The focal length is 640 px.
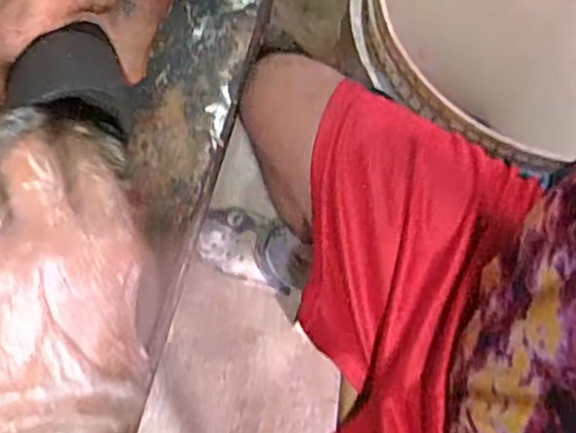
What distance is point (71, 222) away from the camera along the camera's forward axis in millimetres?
241

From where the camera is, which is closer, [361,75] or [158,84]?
[158,84]

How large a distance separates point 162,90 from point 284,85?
0.119 meters

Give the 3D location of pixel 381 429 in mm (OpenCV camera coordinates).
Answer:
(74, 170, 566)

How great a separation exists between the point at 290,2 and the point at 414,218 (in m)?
0.704

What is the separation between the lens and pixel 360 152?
1.983 ft

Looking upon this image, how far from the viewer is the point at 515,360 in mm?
399

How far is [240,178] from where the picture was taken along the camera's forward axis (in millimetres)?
1114

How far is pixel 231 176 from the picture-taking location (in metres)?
1.109

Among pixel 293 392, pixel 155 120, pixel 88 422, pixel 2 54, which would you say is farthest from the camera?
pixel 293 392

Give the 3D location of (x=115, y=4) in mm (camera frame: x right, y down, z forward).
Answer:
(-89, -109, 311)

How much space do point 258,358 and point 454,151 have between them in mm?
545

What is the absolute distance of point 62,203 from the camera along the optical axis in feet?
0.798

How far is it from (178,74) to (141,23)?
264mm

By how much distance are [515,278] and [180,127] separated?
297 millimetres

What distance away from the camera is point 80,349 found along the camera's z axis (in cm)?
23.9

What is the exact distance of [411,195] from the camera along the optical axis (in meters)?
0.611

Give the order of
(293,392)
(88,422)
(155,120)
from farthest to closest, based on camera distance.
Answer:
(293,392)
(155,120)
(88,422)

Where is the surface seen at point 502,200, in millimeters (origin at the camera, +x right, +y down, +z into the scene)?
(189, -18, 595)

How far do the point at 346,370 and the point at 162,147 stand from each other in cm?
27.0

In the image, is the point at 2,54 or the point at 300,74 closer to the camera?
the point at 2,54

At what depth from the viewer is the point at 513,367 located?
1.310ft

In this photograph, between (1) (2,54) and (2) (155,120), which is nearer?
(1) (2,54)
